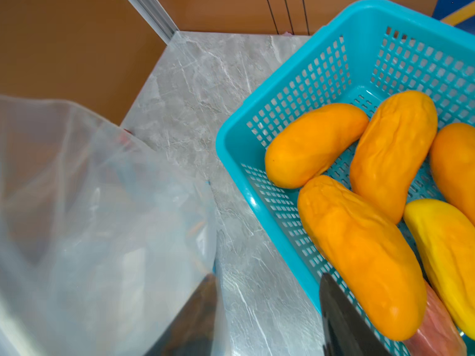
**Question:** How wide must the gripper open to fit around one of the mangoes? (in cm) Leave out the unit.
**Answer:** 6

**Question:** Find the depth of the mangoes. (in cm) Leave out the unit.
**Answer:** 17

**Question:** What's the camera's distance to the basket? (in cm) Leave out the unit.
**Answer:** 28

